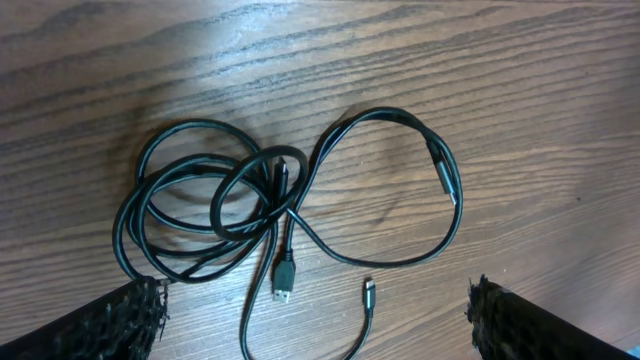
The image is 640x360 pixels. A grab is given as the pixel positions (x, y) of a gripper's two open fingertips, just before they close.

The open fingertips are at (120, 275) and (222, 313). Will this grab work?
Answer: No

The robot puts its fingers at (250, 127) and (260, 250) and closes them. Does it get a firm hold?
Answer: Yes

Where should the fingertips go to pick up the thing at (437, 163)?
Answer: [[196, 215], [317, 198]]

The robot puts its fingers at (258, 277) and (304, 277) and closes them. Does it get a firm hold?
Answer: Yes

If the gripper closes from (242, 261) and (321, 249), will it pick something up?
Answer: No

